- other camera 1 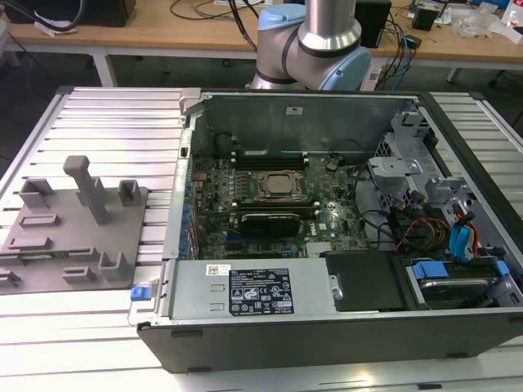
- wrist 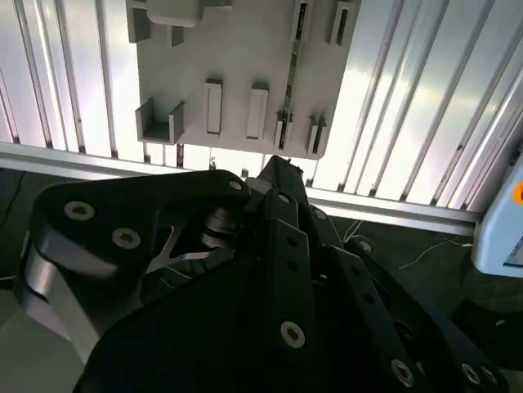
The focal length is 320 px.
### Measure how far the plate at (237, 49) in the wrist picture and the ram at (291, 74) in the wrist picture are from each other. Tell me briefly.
Best guess: 58mm.

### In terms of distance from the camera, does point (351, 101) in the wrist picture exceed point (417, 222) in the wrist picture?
no

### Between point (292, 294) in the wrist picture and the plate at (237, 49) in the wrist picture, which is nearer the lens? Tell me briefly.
point (292, 294) in the wrist picture

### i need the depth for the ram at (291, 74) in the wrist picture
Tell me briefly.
It's 323mm away.

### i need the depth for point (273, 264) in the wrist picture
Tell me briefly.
The camera is 80mm from point (273, 264) in the wrist picture.

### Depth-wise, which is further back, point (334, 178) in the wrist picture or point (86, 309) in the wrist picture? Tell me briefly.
I think point (334, 178) in the wrist picture.

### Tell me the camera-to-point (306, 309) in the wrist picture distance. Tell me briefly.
I'd say 72mm.

